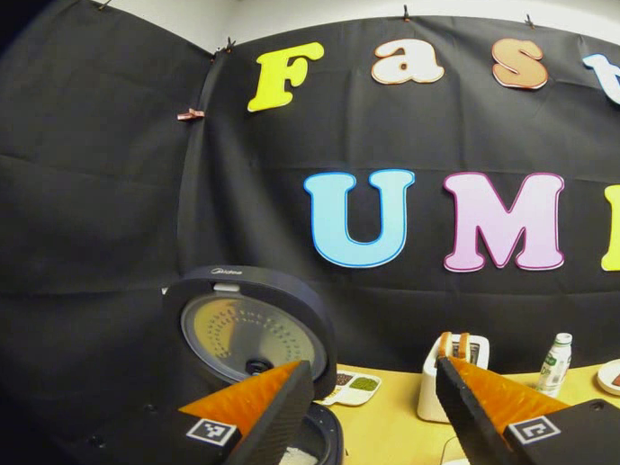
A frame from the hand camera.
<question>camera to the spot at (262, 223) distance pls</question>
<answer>About 93.6cm.</answer>
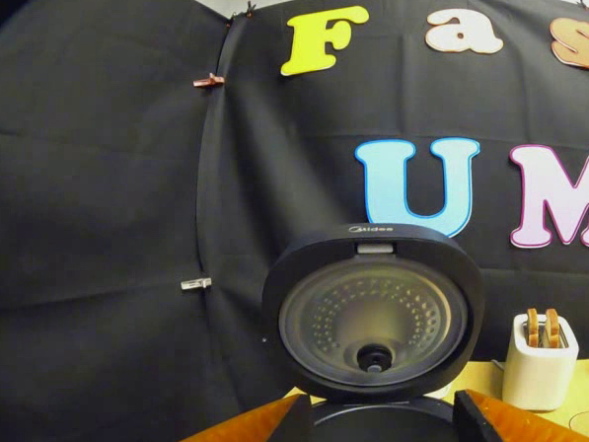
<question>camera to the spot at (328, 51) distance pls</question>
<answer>About 88.3cm.</answer>
